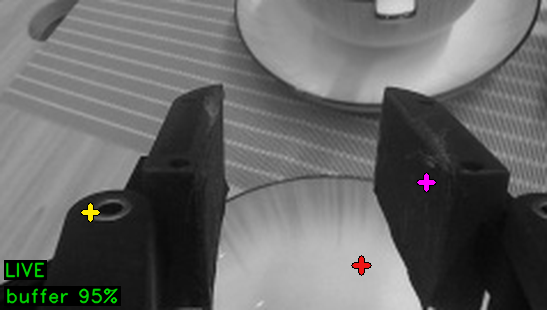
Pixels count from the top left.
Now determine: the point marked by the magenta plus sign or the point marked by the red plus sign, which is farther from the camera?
The point marked by the red plus sign.
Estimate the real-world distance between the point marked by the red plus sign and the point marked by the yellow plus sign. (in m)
Roughly 0.180 metres.
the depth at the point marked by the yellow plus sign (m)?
Roughly 0.071 metres.
